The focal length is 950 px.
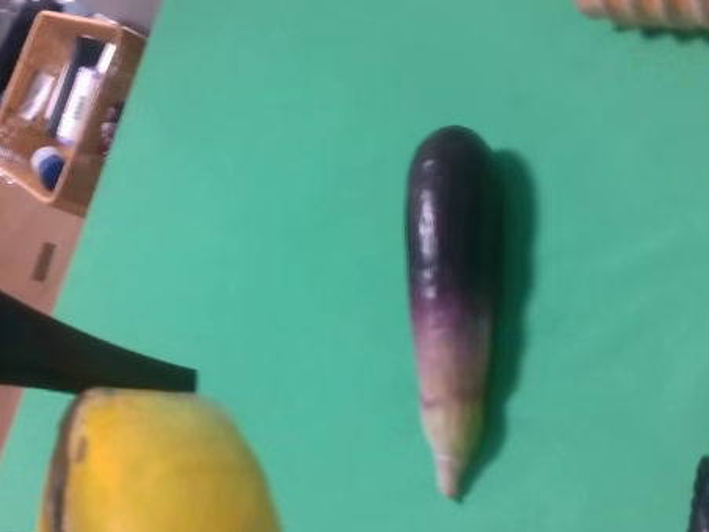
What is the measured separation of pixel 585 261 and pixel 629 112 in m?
0.067

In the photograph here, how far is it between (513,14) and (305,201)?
15.9 centimetres

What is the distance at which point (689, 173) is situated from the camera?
387 millimetres

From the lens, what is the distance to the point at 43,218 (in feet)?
8.018

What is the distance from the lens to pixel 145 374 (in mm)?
194

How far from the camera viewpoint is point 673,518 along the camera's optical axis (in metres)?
0.348

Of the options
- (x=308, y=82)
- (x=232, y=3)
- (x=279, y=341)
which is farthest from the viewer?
(x=232, y=3)

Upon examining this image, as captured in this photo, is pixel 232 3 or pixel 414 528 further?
pixel 232 3

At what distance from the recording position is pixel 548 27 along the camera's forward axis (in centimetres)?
46.7

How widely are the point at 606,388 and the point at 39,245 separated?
7.279 ft

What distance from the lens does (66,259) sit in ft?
7.412

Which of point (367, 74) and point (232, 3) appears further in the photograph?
point (232, 3)

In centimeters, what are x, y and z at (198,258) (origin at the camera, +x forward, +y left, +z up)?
(62.5, 10.3, 0.5)

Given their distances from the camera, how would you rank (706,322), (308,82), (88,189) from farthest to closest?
(88,189) > (308,82) > (706,322)

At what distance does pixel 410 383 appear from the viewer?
1.501 ft

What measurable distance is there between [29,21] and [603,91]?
1317mm

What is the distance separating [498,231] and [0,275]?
2321 millimetres

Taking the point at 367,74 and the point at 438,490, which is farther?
the point at 367,74

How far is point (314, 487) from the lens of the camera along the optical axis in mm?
481

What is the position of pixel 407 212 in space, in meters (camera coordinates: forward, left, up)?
(0.441, -0.024, 0.025)

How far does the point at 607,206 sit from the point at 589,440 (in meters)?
0.099

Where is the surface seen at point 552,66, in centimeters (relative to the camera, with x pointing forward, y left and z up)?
(45.7, -9.3, 9.4)

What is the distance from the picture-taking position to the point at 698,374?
1.175ft
